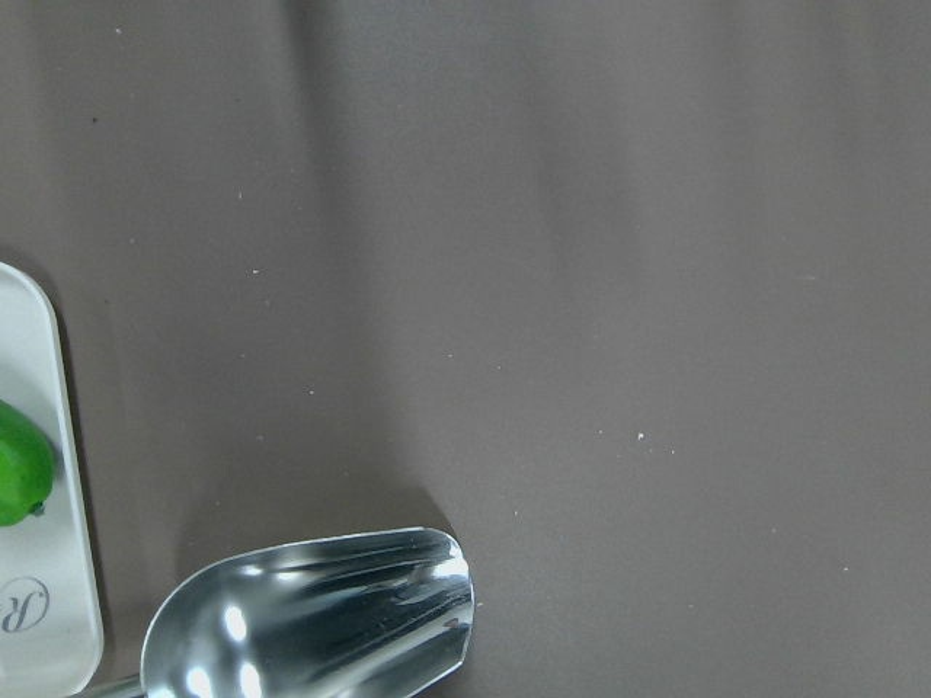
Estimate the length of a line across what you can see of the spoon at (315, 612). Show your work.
Actual size ≈ 14.2 cm
Edges: (156, 612), (472, 612)
Size in pixels = 472 - 156 = 316 px
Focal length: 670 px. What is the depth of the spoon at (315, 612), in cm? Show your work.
Depth = focal length * actual size / size in pixels = 670 * 14.2 / 316 = 30.1 cm
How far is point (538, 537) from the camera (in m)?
0.329
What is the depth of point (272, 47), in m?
0.317
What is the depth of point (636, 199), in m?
0.318
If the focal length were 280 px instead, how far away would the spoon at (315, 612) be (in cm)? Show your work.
Depth = focal length * actual size / size in pixels = 280 * 14.2 / 316 = 12.6 cm
